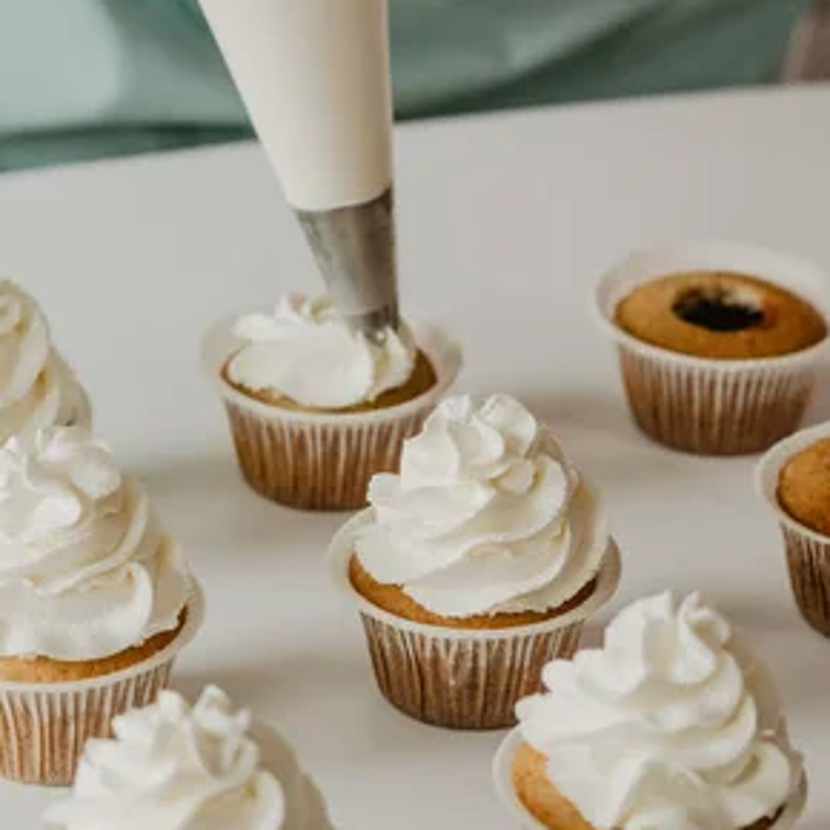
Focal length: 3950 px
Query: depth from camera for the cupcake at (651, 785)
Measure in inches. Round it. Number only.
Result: 35
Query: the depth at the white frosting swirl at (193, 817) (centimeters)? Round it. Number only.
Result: 85
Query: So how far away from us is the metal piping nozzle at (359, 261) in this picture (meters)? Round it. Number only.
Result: 1.01
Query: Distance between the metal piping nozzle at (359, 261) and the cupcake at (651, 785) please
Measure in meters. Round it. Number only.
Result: 0.19
